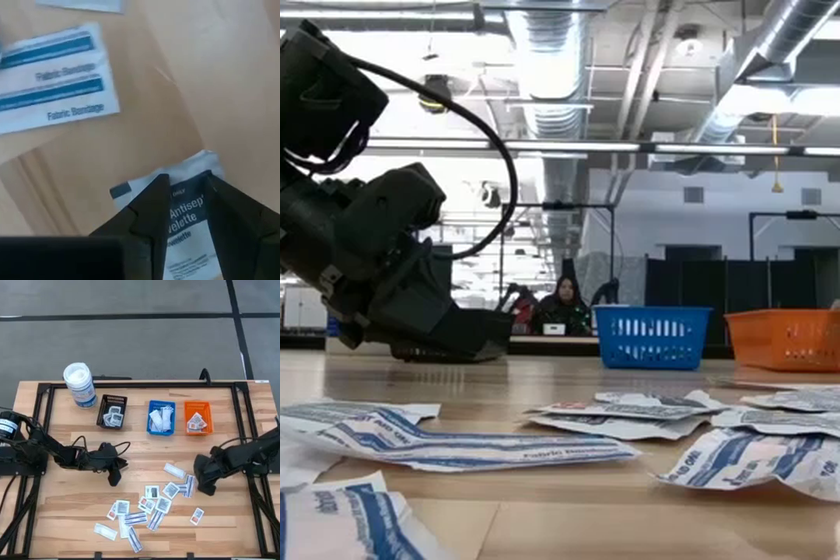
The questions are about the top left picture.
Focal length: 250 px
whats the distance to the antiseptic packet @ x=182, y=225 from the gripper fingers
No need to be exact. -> approx. 2 centimeters
